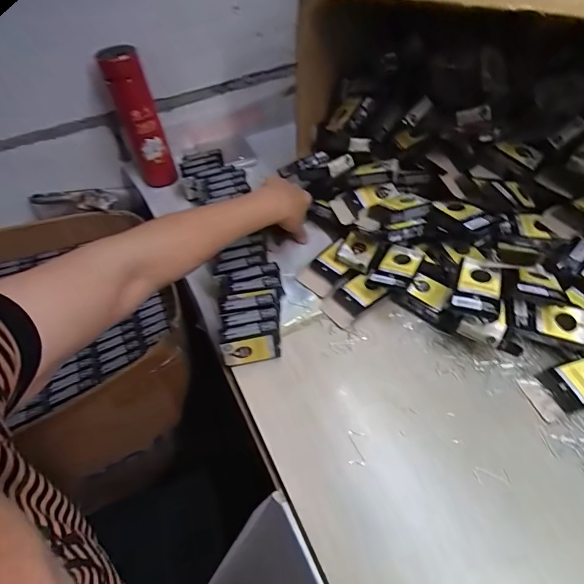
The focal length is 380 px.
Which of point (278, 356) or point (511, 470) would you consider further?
point (278, 356)

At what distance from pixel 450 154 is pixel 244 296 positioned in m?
0.38

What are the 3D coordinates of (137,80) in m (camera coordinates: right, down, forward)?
(-0.244, -0.333, 0.602)

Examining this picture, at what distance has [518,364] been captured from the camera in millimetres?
470

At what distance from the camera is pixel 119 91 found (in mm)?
601

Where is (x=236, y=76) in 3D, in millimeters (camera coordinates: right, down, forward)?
(-109, -423, 747)

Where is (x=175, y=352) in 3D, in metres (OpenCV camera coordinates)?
(-0.175, 0.090, 0.570)

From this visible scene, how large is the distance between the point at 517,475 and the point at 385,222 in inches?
13.07

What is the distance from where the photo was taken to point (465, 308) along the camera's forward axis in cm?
45.3

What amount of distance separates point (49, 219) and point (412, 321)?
2.242 feet

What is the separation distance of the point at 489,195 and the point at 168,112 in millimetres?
594

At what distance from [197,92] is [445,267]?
0.56m

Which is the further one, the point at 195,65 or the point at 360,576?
the point at 195,65

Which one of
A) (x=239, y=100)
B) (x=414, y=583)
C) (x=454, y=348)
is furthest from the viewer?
(x=239, y=100)

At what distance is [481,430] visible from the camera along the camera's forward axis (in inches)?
16.50

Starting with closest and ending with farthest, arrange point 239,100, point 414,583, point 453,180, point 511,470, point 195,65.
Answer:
point 414,583, point 511,470, point 453,180, point 195,65, point 239,100

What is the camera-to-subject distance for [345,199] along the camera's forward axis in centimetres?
61.6

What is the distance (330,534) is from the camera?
0.37m

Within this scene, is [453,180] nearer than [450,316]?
No

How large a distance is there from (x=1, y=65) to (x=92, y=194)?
0.805 ft

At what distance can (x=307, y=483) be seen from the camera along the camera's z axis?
39.8cm

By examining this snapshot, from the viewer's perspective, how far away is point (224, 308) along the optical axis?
47.3cm

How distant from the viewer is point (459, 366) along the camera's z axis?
1.548ft
